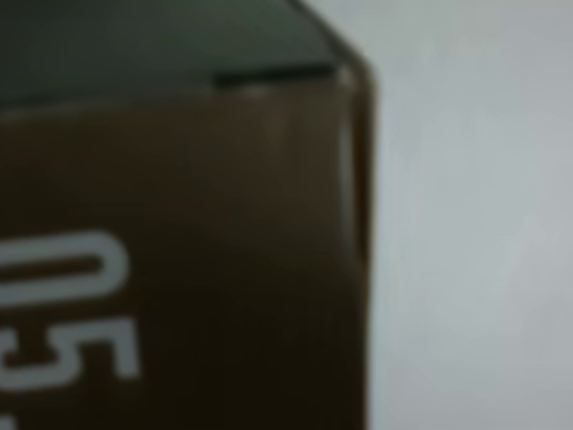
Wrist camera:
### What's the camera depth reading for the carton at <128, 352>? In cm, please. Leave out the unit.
7.8

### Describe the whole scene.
A blurry close-up shows the corner of a dark brown box with a dark greyish-green top face. Pale characters are printed sideways on its brown side, cut off by the left edge of the photo. To the right is a plain, pale grey surface.

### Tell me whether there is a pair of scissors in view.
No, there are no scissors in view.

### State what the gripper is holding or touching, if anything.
No gripper is visible, so no grip or contact can be seen.

